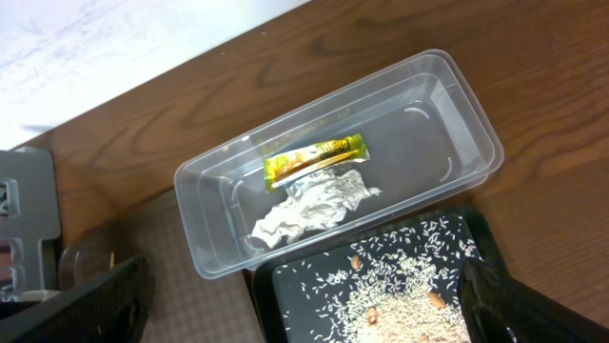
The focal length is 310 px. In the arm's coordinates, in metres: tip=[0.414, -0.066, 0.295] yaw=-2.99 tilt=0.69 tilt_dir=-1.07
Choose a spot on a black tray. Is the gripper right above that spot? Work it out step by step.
Black tray: at (297, 300)
Going straight down, the gripper lands at: (370, 249)
Error right in the image ≈ -0.093 m
Error up in the image ≈ -0.065 m
Image right, in the arm's axes = (cos(yaw), sin(yaw)) = (cos(-2.99), sin(-2.99)) = (-0.989, -0.151)
Image up, in the arm's axes = (-sin(yaw), cos(yaw)) = (0.151, -0.989)
Move = error right × image right + error up × image up = -0.093 × (-0.989, -0.151) + (-0.065) × (0.151, -0.989) = (0.082, 0.078) m
Target = tip + move = (0.414, -0.066) + (0.082, 0.078) = (0.496, 0.012) m
Distance to move = √(0.082² + 0.078²) = 0.113 m
Lined up (within 0.02 m)? 0.113 ≥ 0.02, so no
